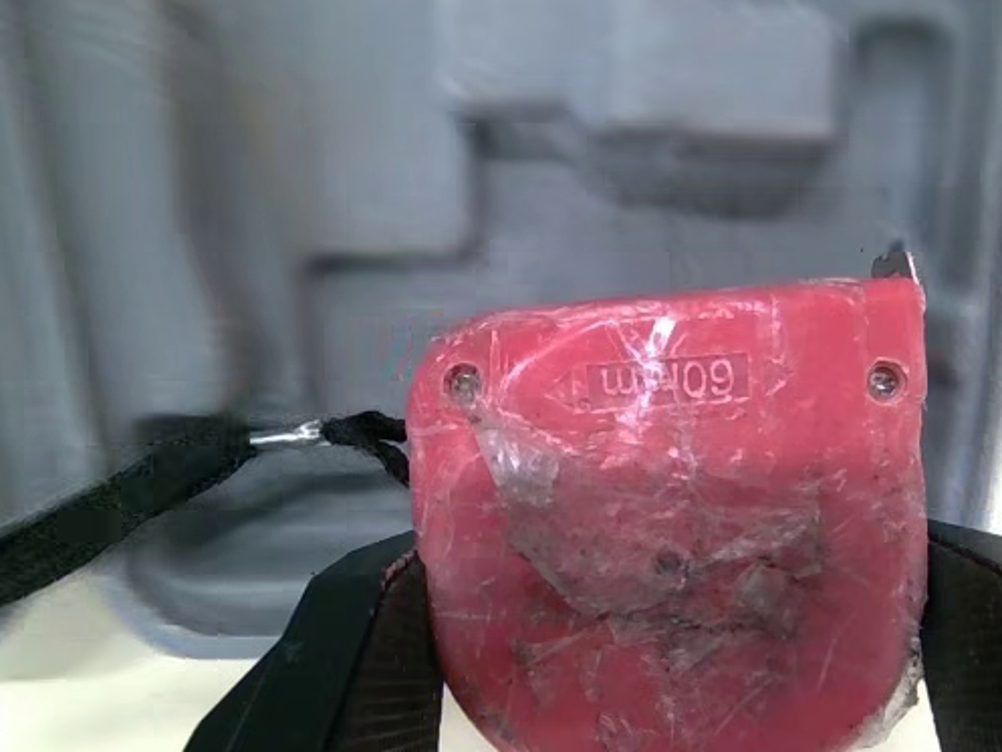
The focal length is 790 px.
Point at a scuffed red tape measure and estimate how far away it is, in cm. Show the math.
Position in the image: (670, 486)
Endpoints: (426, 568), (924, 533)
Apparent size = sqrt((924 - 426)**2 + (568 - 533)**2) = 499 px
Physical size ~ 5.4 cm
Depth = focal length * physical size / apparent size = 790 * 5.4 / 499 = 8.5 cm
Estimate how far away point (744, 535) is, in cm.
8.4
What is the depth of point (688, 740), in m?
0.084
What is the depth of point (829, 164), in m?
0.104
